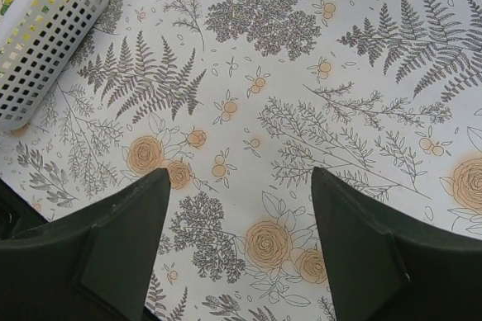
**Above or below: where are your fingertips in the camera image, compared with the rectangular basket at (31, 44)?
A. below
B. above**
A

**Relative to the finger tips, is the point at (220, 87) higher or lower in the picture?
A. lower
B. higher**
B

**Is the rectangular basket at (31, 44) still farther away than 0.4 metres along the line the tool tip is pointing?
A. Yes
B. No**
B

